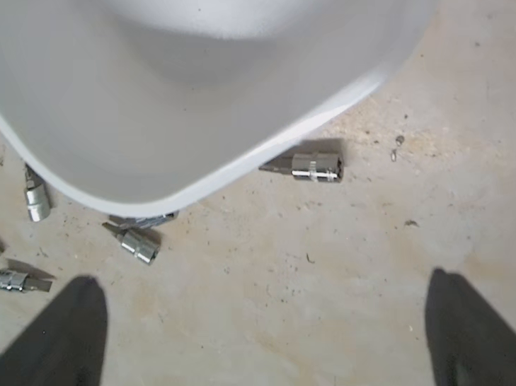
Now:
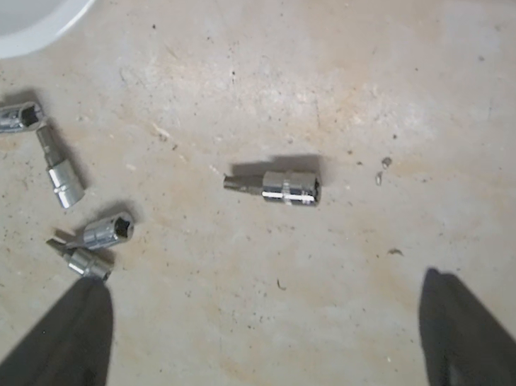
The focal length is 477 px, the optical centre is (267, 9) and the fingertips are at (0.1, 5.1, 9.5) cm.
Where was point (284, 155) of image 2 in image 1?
[310, 139]
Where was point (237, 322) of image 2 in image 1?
[271, 297]
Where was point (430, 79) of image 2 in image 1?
[434, 64]
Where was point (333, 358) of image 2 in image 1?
[359, 329]
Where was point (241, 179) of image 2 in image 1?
[273, 161]
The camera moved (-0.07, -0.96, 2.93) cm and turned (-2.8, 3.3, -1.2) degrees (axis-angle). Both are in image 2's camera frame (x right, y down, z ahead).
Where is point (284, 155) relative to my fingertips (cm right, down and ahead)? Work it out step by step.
In image 1: (310, 139)
Lens distortion: small
With the camera's turn undone = (310, 139) rotated by (2.8, -3.3, 1.2) degrees = (280, 114)
Disparity in y = 114 - 155 = -41 px
Pixels from centre = 114 - 9 = 105 px
Depth = (focal length * move down - pixels from centre * move ahead) / disparity = (477 * (-0.96) - 105 * 2.93) / (-41) = (-457.92 - 307.65) / (-41) = -765.57 / (-41) = 18.7 cm
Right of the camera ~ 0.6 cm
Down from the camera ~ 5.3 cm
Offset = (right, down, depth) - fingertips = (0.6, 5.3, 18.7) - (0.1, 5.1, 9.5) = (0.5, 0.2, 9.2) cm
Between the fingers? no
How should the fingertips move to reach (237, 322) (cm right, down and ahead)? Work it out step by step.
In image 1: (271, 297)
Lens distortion: small
With the camera's turn undone = (271, 297) rotated by (2.8, -3.3, 1.2) degrees = (238, 266)
Disparity in y = 266 - 322 = -56 px
Pixels from centre = 266 - 9 = 257 px
Depth = (focal length * move down - pixels from centre * move ahead) / disparity = (477 * (-0.96) - 257 * 2.93) / (-56) = (-457.92 - 753.01) / (-56) = -1210.93 / (-56) = 21.6 cm
Right of the camera ~ -1.4 cm
Down from the camera ~ 13.2 cm
Offset = (right, down, depth) - fingertips = (-1.4, 13.2, 21.6) - (0.1, 5.1, 9.5) = (-1.5, 8.1, 12.1) cm
Between the fingers? no
